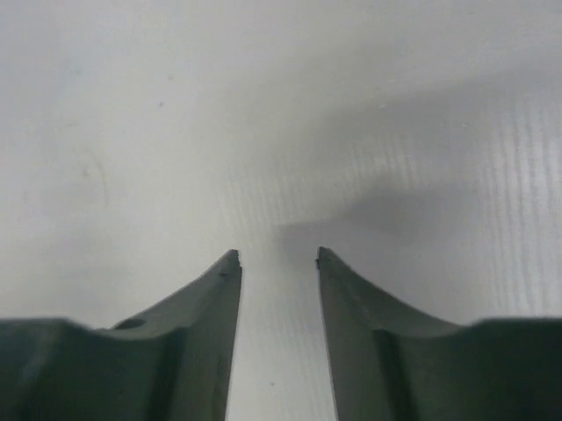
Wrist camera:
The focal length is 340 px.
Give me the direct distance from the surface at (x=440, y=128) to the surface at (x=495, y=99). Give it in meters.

0.022 m

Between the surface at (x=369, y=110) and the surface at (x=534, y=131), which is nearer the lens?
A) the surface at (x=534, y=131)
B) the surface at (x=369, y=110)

A

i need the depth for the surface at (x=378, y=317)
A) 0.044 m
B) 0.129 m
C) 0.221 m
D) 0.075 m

D

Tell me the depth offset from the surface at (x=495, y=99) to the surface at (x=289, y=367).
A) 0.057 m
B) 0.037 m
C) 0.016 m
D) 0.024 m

A

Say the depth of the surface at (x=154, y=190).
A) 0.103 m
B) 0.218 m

B

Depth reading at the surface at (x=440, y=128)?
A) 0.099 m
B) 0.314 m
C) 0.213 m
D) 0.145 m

D

